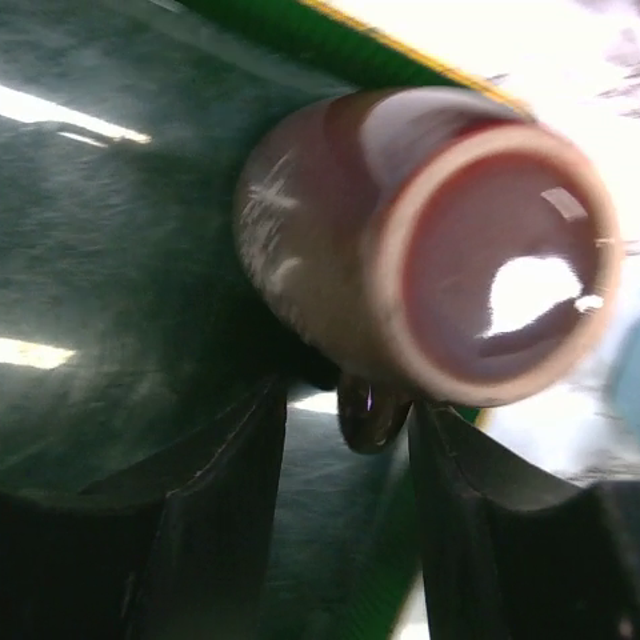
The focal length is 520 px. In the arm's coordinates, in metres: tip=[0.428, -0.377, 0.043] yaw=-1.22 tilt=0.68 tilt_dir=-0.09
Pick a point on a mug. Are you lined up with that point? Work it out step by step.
Mug: at (471, 254)
Where the gripper would land if lowered vertically: (345, 392)
Gap right in the picture ≈ 0.005 m
Gap up in the picture ≈ 0.046 m
Picture right, in the arm's axes = (cos(yaw), sin(yaw)) = (cos(-1.22), sin(-1.22)) = (0.344, -0.939)
Picture up, in the arm's axes = (-sin(yaw), cos(yaw)) = (0.939, 0.344)
Move = gap right × picture right + gap up × picture up = 0.005 × (0.344, -0.939) + 0.046 × (0.939, 0.344) = (0.045, 0.011) m
Target = tip + move = (0.428, -0.377) + (0.045, 0.011) = (0.473, -0.366) m
Distance to move = √(0.045² + 0.011²) = 0.046 m
Lined up (within 0.02 m)? 0.046 ≥ 0.02, so no
